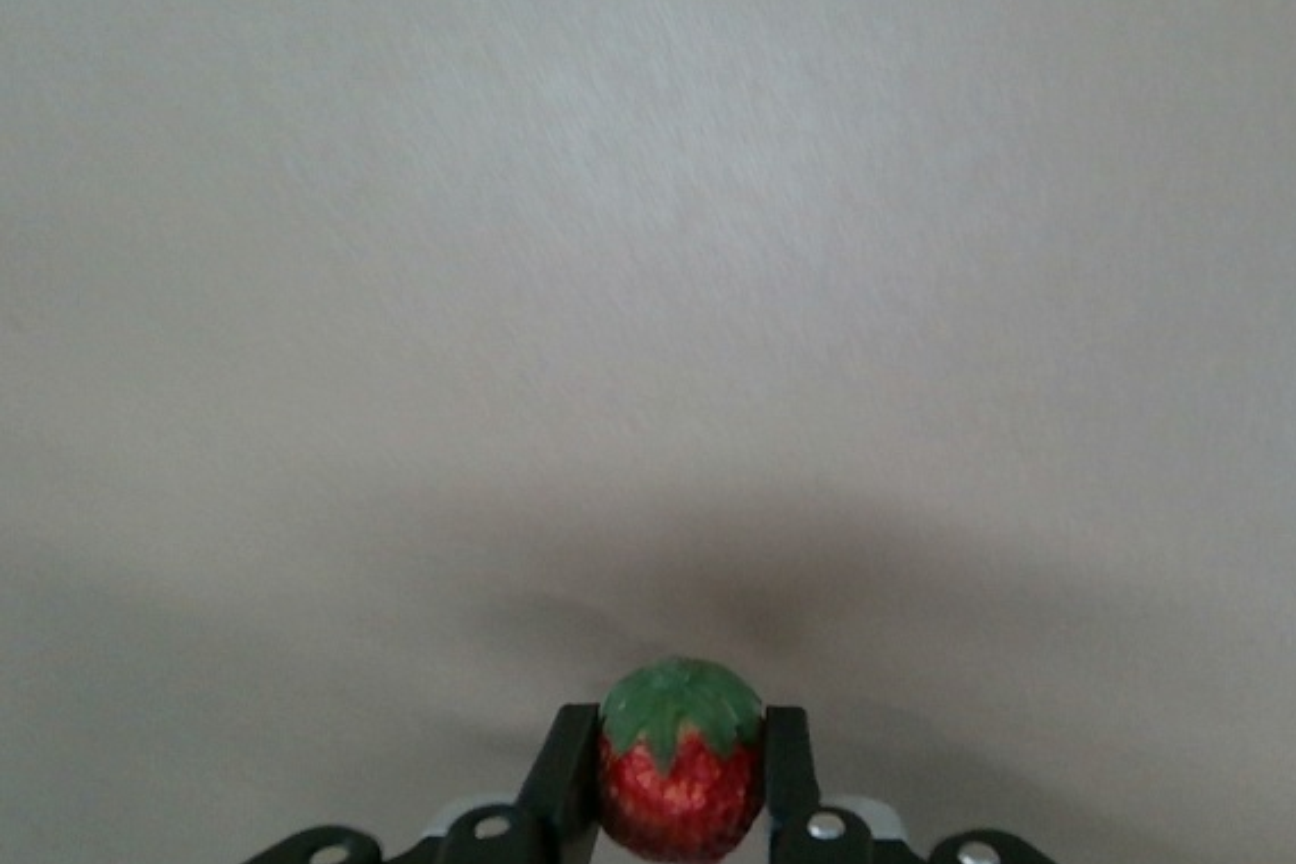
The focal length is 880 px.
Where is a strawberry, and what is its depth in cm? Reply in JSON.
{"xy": [680, 790], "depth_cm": 13.4}
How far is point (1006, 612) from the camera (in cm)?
18.0
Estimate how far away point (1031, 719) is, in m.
0.182
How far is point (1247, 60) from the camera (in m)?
0.170
